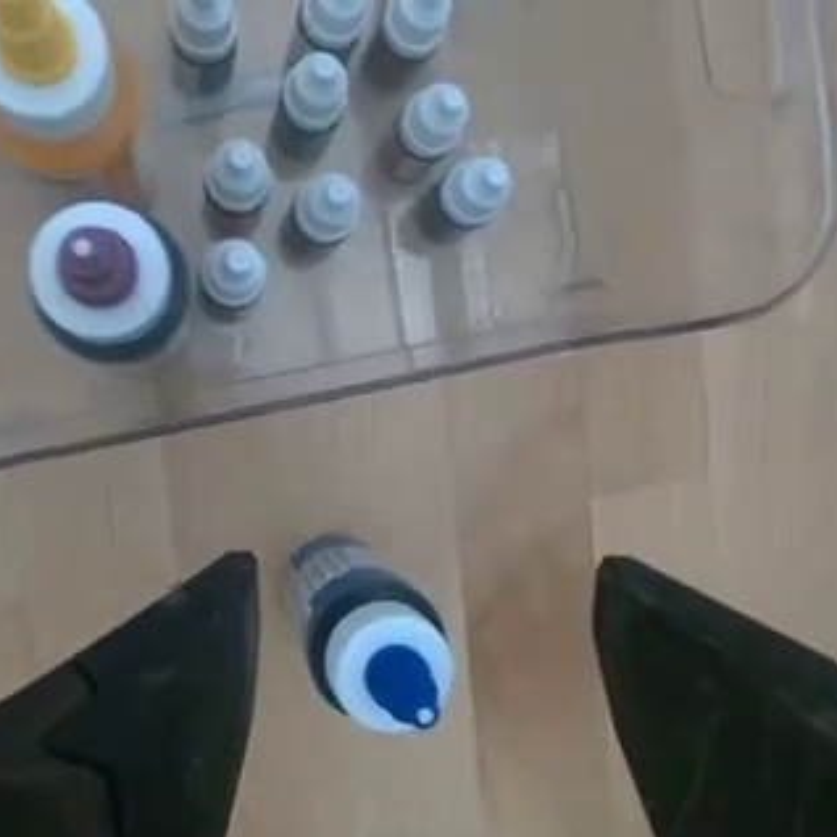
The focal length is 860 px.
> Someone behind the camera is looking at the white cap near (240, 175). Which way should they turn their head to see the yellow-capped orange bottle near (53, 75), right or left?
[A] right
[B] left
[B]
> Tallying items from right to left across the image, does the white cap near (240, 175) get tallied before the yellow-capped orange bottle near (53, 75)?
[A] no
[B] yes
[B]
